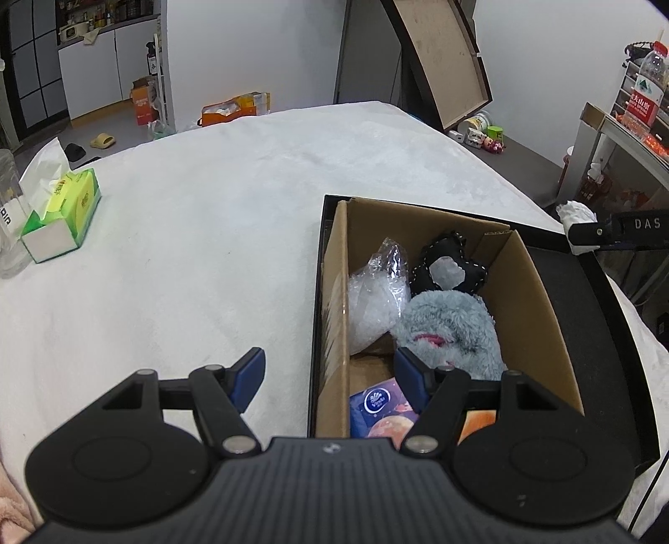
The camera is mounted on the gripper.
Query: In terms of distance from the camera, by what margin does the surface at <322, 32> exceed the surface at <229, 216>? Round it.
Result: 35 inches
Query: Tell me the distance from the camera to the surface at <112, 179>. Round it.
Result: 17 inches
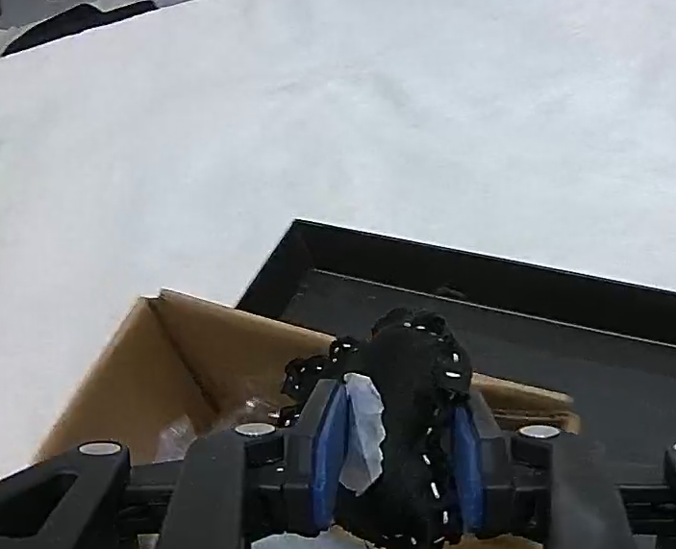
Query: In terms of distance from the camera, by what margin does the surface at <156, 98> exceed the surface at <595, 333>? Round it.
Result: 9 inches
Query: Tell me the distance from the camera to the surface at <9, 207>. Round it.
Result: 20 inches
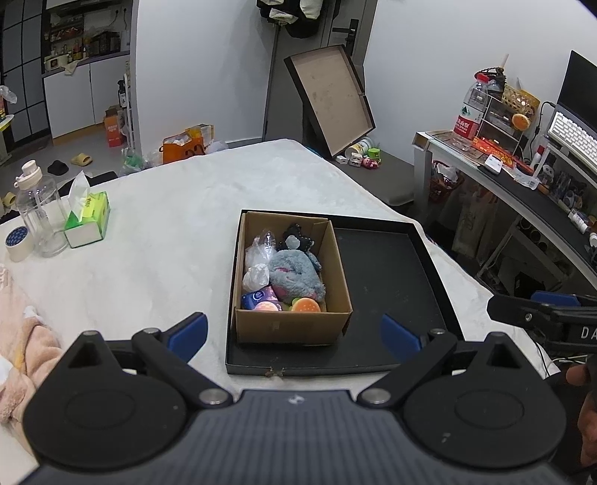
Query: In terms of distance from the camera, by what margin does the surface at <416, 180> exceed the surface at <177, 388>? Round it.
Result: 29 inches
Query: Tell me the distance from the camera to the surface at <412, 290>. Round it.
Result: 21 inches
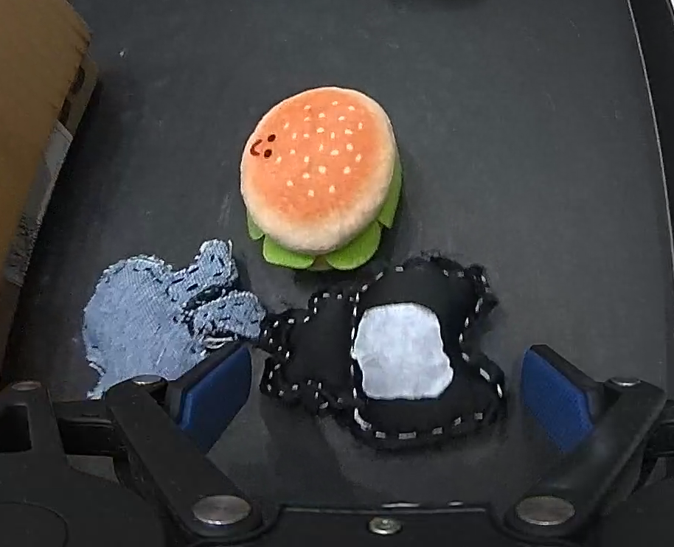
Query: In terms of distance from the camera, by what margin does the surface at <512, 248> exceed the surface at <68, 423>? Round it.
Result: 3 inches
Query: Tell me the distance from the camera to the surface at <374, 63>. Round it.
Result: 8 inches
